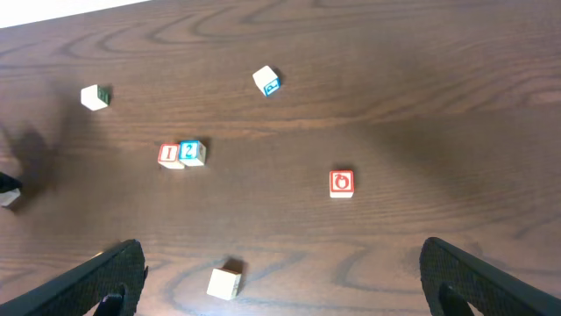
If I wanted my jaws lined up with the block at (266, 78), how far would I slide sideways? About 0.02 m left, I think.
